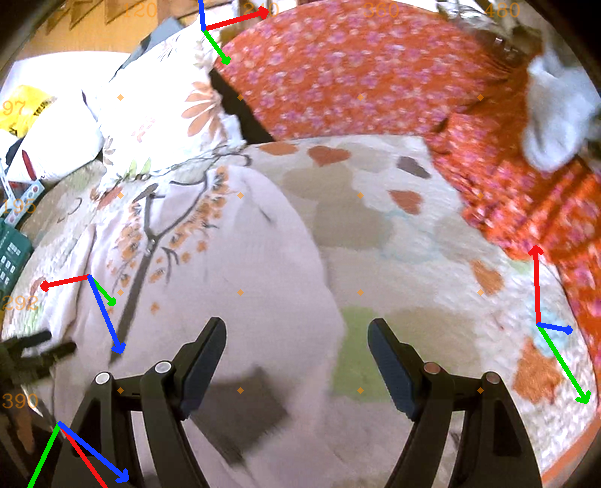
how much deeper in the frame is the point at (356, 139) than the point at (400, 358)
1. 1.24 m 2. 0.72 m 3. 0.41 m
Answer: 3
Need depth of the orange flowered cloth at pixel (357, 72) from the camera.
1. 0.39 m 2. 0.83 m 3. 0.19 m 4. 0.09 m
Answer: 1
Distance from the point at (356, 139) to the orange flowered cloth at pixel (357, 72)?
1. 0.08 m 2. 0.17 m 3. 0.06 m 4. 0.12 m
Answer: 2
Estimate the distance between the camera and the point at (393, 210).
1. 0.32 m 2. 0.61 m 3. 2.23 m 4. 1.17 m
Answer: 1
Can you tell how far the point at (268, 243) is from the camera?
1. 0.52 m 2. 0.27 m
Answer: 2
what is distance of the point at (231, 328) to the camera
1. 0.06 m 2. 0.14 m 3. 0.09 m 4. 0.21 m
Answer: 4
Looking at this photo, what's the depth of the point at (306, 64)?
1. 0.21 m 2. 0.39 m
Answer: 2
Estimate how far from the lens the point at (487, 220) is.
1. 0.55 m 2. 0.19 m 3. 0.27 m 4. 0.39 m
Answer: 3
